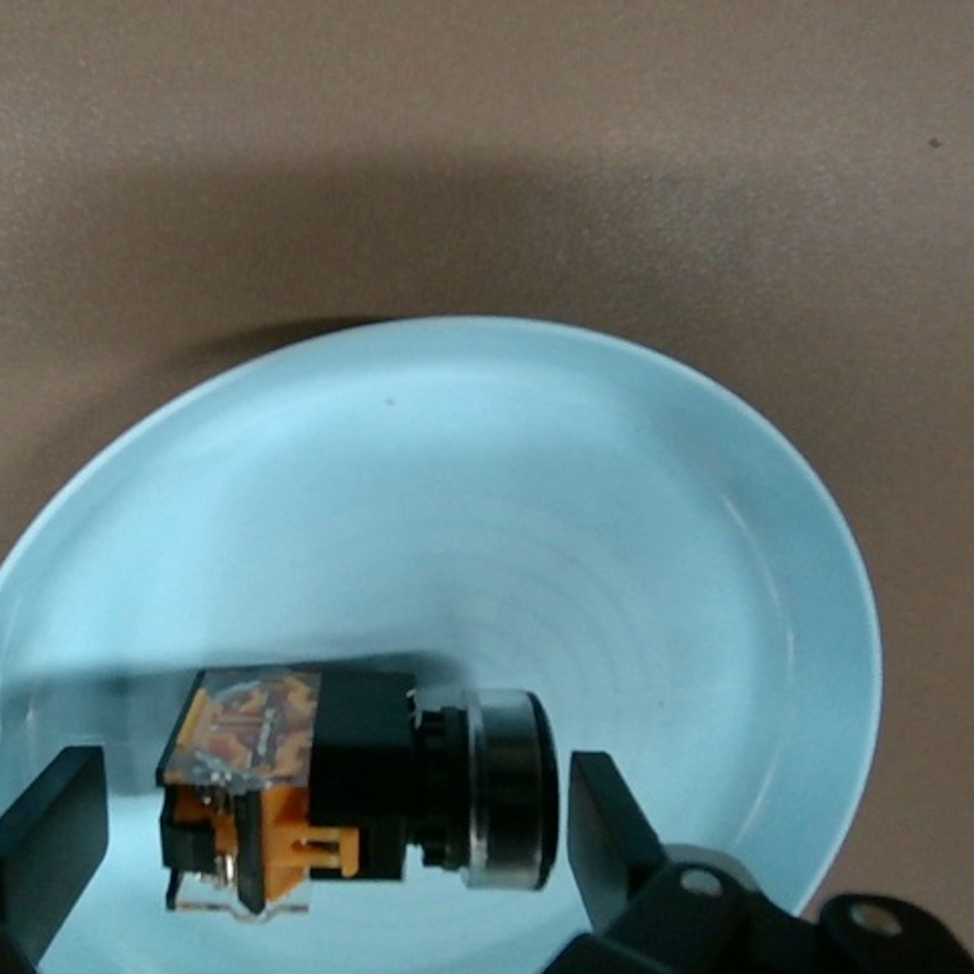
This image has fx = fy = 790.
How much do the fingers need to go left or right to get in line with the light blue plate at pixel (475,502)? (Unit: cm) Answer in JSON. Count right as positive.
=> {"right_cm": 2.7}
